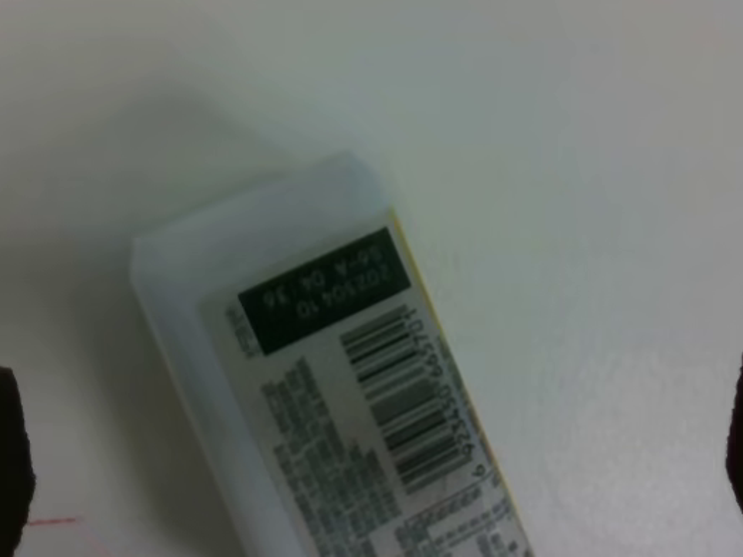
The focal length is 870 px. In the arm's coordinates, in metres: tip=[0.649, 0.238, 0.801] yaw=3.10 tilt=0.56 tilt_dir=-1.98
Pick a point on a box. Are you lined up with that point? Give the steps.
Box: at (333, 413)
Going straight down, the gripper lands at: (368, 413)
Error right in the image ≈ -0.005 m
Error up in the image ≈ 0.001 m
Image right, in the arm's axes = (cos(yaw), sin(yaw)) = (cos(3.10), sin(3.10)) = (-0.999, 0.042)
Image up, in the arm's axes = (-sin(yaw), cos(yaw)) = (-0.042, -0.999)
Move = error right * image right + error up * image up = -0.005 * (-0.999, 0.042) + 0.001 * (-0.042, -0.999) = (0.005, -0.001) m
Target = tip + move = (0.649, 0.238) + (0.005, -0.001) = (0.654, 0.237) m
Length of the move = sqrt(0.005^2 + (-0.001)^2) = 0.005 m
Lined up (within 0.02 m)? 0.005 < 0.02, so yes
